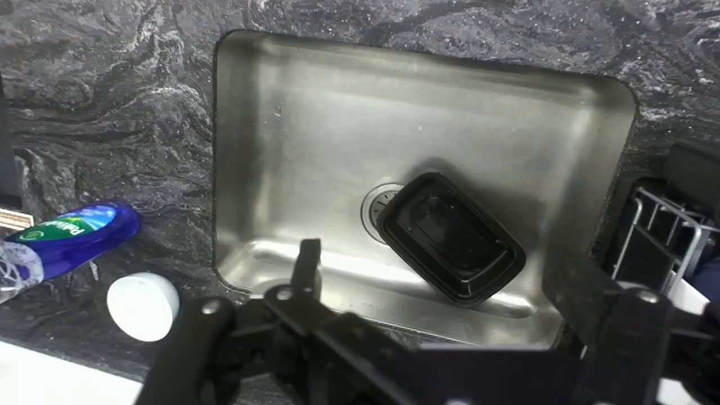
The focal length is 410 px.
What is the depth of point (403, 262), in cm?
74.9
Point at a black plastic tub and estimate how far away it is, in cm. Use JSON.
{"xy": [452, 239], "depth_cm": 70.3}
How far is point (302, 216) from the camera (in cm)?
75.9
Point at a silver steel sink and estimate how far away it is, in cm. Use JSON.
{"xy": [338, 141], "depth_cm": 69.7}
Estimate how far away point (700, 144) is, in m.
0.401
